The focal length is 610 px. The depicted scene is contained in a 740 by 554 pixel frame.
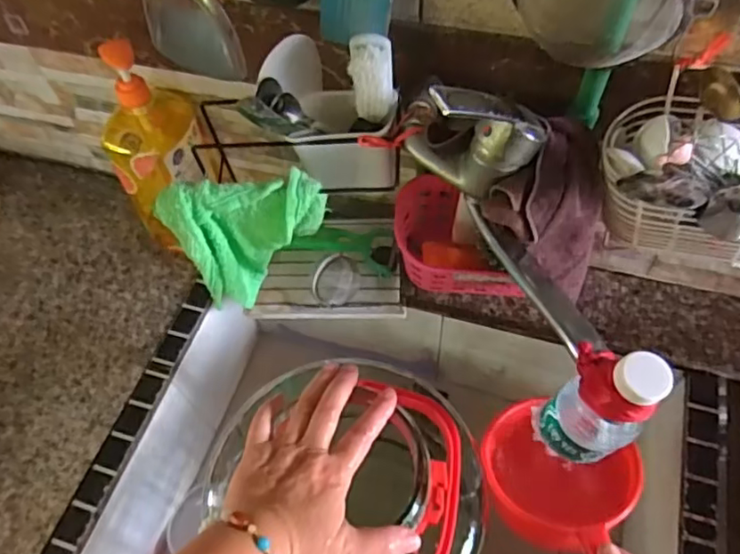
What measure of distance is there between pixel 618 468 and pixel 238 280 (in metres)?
0.412

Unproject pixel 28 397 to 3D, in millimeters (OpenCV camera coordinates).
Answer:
(-419, 149, 737)

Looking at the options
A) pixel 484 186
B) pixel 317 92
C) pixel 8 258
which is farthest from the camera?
pixel 8 258

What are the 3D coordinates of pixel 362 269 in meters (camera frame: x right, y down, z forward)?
(-0.009, -0.009, 0.740)

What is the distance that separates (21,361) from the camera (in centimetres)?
76.9

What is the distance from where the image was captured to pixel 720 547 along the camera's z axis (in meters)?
0.654

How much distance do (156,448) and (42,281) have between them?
297 millimetres

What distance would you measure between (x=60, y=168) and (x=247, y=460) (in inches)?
28.46

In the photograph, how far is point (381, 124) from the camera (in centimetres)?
55.5

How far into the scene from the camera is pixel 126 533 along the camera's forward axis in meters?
0.722

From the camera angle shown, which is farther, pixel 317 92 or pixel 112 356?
pixel 112 356

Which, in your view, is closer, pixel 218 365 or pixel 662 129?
pixel 662 129

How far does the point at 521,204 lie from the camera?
0.507 metres

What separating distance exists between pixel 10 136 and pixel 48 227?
7.20 inches

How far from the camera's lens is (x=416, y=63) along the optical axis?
599mm

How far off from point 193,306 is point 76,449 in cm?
22.1

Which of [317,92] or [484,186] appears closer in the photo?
[484,186]

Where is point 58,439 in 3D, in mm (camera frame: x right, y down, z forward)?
(-363, 190, 702)

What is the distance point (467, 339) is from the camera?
0.847 meters

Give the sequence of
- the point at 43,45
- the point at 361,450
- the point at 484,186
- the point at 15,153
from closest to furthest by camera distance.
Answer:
1. the point at 361,450
2. the point at 484,186
3. the point at 43,45
4. the point at 15,153

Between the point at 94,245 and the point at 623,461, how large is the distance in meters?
0.735

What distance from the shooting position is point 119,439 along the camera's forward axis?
2.312 ft

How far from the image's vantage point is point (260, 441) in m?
0.465
